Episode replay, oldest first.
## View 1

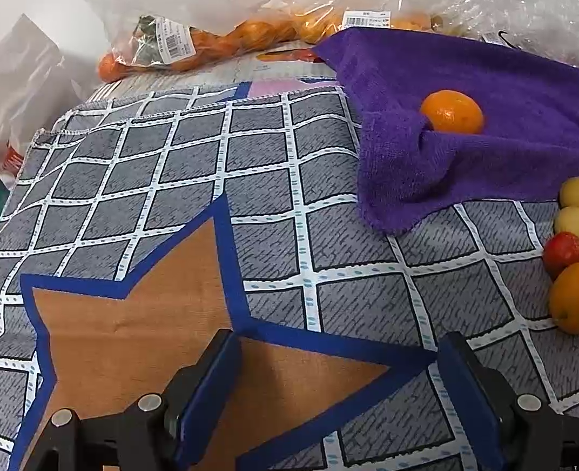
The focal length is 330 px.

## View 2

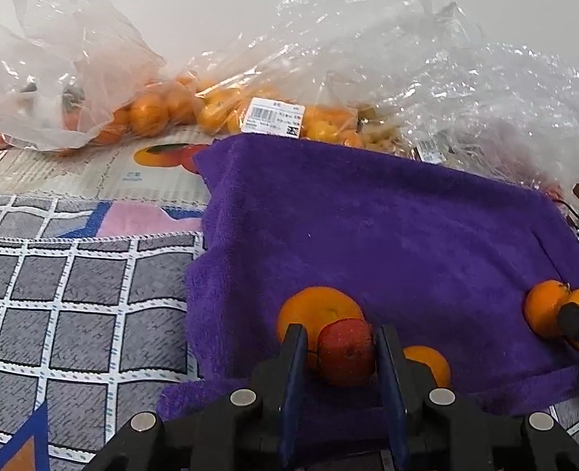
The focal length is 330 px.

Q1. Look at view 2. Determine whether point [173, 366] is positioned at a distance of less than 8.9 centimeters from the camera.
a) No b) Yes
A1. a

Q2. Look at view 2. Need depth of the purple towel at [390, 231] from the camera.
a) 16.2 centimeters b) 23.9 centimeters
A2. b

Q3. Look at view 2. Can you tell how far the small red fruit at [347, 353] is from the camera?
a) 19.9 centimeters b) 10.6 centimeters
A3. b

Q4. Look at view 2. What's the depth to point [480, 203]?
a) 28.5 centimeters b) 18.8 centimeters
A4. a

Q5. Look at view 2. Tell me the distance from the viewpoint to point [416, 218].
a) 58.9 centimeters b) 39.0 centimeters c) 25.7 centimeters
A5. c

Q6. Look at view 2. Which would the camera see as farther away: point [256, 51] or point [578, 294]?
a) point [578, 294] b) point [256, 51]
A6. b

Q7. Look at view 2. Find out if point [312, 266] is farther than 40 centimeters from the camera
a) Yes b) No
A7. b

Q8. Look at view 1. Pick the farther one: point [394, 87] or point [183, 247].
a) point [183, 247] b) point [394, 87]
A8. b

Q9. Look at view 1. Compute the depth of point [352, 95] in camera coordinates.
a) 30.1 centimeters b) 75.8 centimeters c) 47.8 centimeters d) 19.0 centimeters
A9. d

